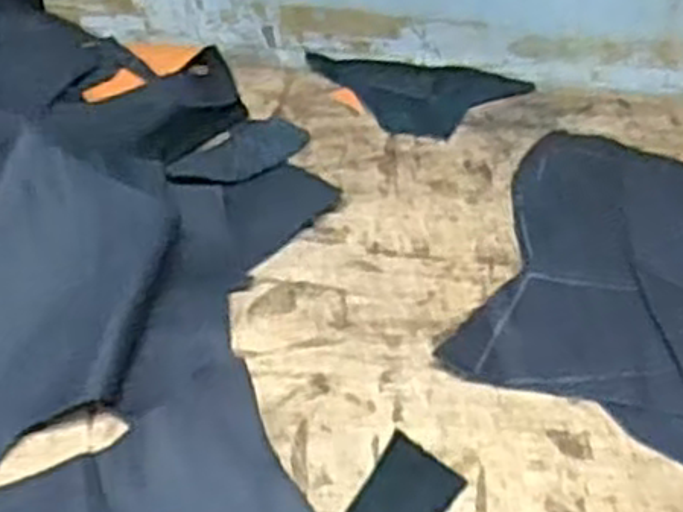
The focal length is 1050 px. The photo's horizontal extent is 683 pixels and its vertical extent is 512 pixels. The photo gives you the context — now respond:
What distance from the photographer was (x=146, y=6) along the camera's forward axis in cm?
66.8

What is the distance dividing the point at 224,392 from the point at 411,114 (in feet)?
0.837

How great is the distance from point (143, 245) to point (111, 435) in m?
0.094

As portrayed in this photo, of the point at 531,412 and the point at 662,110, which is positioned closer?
the point at 531,412

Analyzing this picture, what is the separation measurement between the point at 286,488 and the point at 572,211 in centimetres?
23.7

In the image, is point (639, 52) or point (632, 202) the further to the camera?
point (639, 52)

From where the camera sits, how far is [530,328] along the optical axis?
0.518 meters

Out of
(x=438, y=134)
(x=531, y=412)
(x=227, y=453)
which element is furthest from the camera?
(x=438, y=134)

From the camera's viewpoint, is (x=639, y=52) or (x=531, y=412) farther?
(x=639, y=52)

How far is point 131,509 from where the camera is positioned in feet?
1.424

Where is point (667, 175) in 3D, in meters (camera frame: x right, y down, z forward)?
(0.189, -0.047, 0.599)

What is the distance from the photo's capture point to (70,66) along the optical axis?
0.630 m

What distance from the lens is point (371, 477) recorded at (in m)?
0.459

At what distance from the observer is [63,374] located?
1.554 ft

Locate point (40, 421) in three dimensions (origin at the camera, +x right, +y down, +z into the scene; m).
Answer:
(-0.128, 0.070, 0.467)

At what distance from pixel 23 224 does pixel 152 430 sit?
12.0 cm

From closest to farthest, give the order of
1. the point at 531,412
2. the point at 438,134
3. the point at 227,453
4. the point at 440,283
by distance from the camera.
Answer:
1. the point at 227,453
2. the point at 531,412
3. the point at 440,283
4. the point at 438,134

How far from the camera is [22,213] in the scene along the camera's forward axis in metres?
0.500

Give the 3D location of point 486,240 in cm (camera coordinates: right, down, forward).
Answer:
(7.8, -0.8, 56.4)

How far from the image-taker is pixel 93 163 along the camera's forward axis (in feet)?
1.713

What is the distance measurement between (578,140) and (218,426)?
0.991 feet

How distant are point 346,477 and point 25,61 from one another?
32.6 centimetres

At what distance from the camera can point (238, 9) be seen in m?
0.665
